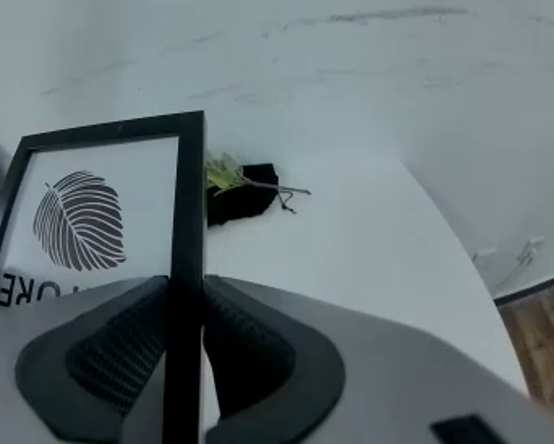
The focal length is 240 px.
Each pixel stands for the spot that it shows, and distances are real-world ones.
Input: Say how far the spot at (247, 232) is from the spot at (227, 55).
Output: Approx. 13.0 inches
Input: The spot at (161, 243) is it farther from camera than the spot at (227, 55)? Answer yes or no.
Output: No
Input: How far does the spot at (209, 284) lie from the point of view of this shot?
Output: Approx. 4.3 inches
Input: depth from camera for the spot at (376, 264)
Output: Approx. 15.0 inches
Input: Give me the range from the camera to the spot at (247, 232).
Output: Approx. 17.2 inches
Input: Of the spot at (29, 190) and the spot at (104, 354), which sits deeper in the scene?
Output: The spot at (29, 190)
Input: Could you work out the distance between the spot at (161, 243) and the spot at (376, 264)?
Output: Approx. 13.2 inches
